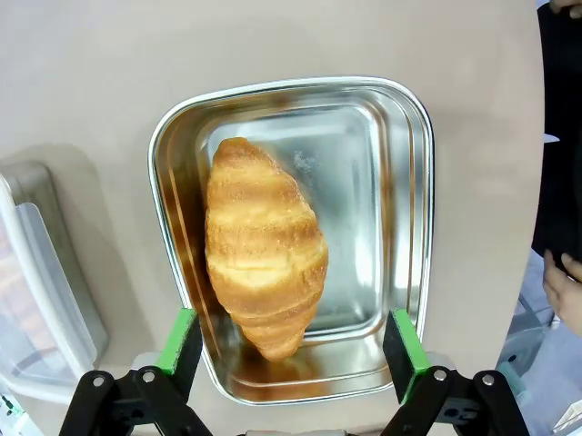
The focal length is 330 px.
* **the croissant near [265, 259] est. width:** 6.7 cm.
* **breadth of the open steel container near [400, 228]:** 12.9 cm.
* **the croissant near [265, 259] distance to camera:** 16.1 cm.
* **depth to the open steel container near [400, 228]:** 18.1 cm.
